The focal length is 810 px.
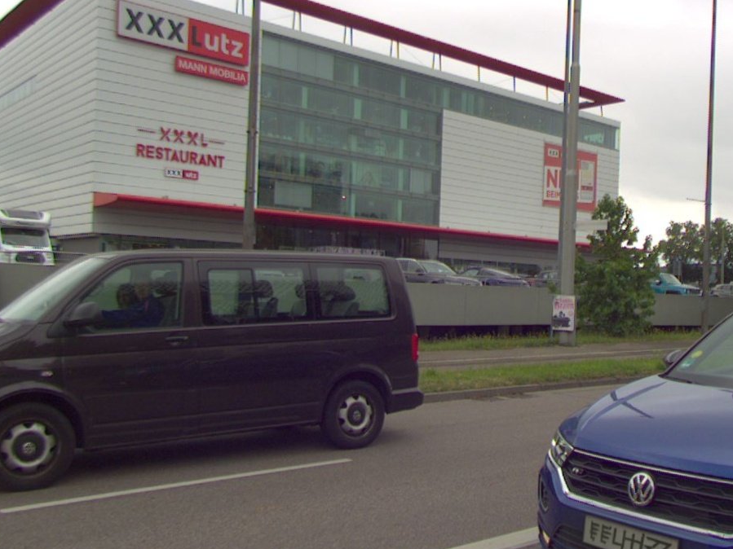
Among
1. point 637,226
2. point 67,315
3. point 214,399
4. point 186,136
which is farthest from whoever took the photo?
point 186,136

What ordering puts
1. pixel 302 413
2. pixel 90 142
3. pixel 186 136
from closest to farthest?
pixel 302 413
pixel 90 142
pixel 186 136

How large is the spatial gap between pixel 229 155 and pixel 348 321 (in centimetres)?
7312

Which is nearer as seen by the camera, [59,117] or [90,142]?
[90,142]

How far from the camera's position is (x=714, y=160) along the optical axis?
81.7 feet

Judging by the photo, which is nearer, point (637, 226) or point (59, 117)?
point (637, 226)

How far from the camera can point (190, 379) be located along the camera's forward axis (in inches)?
284

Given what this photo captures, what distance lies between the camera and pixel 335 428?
8.02 m

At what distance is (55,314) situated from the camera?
6796mm

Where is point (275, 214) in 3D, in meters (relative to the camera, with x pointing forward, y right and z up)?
(75.96, -8.24, 5.25)

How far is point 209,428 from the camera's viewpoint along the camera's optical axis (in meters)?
7.36

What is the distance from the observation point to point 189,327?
286 inches

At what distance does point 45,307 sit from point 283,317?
2.05m

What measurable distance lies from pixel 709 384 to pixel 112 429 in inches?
191

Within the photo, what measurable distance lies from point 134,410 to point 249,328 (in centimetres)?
120

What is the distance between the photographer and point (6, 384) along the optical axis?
6528 mm

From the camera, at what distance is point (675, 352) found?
477 cm

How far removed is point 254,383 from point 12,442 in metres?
2.02

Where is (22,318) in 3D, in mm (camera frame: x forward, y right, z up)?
(6750, -2732, -346)

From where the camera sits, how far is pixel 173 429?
23.6 ft

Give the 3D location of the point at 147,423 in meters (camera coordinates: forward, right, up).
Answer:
(7.04, -1.85, -1.22)

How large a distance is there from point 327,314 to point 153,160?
70250 millimetres

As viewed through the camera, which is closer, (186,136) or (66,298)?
(66,298)
